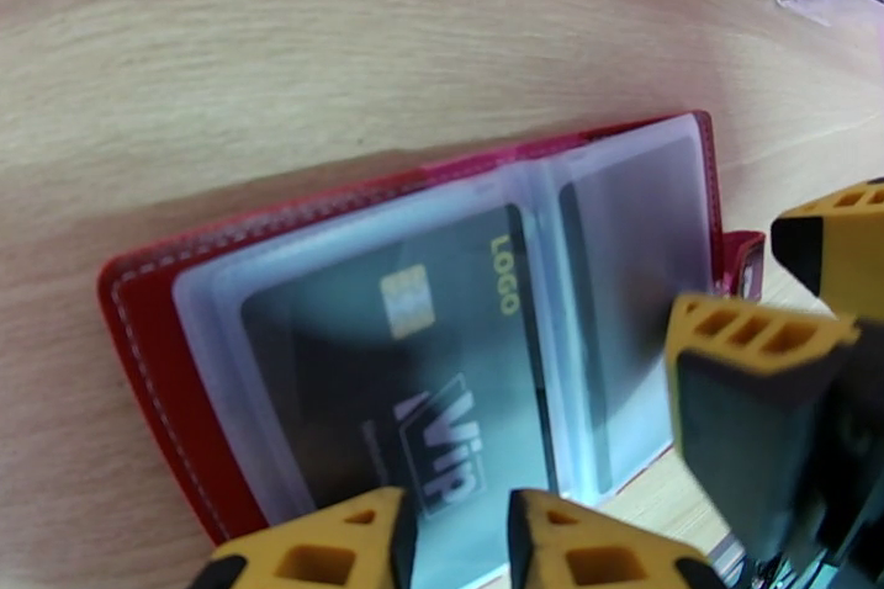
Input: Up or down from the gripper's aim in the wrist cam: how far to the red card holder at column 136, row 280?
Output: Jog 2.0 in up.
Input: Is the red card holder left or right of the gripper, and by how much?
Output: Probably 1.9 in to the left.
